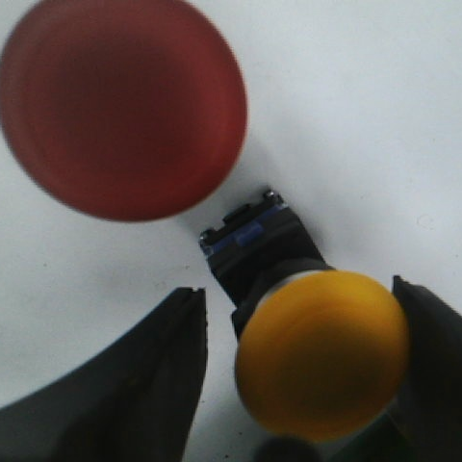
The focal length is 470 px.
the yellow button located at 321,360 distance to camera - 3.9 inches
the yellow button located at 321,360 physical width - 1.5 inches
